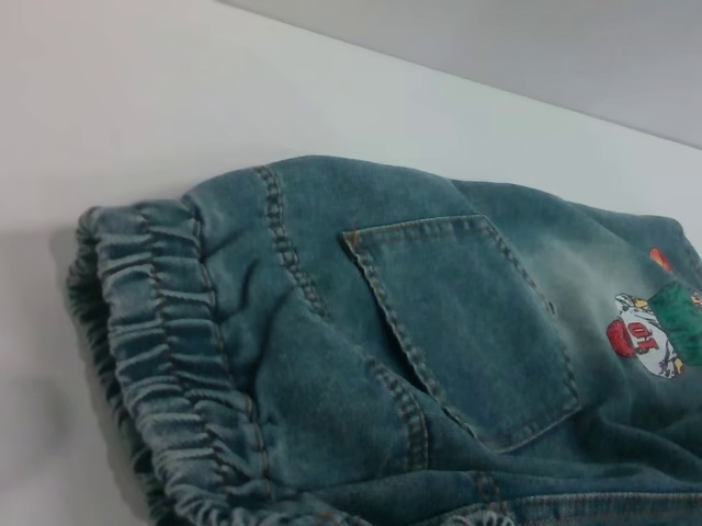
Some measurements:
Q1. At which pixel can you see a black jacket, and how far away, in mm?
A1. no black jacket in this image

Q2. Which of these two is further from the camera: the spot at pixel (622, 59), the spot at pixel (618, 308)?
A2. the spot at pixel (622, 59)

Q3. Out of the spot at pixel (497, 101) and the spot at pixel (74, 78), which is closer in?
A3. the spot at pixel (74, 78)

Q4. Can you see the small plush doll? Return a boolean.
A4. false

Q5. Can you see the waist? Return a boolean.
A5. true

